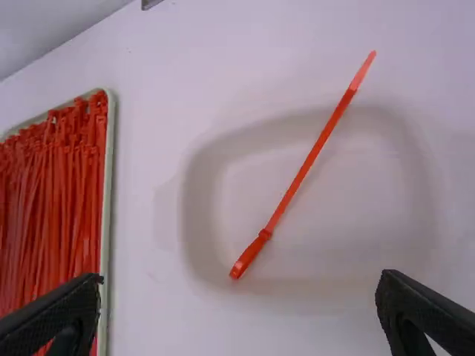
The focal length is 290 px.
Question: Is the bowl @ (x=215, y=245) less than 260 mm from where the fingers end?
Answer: yep

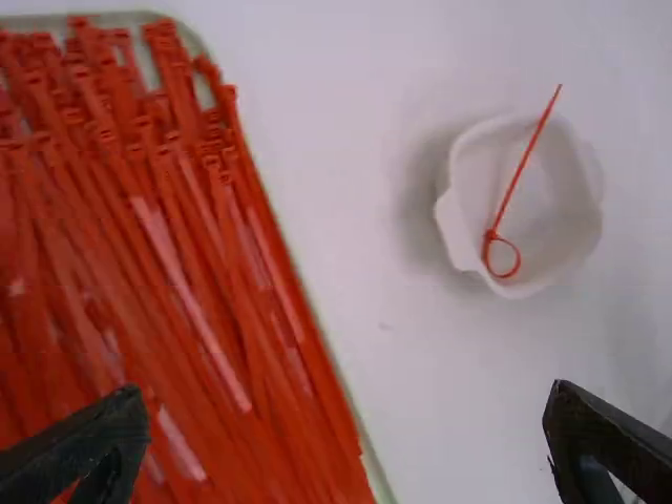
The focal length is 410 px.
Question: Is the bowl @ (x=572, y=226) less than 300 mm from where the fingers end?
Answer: nope

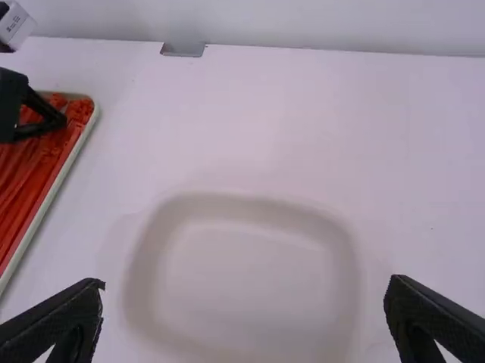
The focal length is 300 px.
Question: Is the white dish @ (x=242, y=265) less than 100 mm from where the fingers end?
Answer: nope

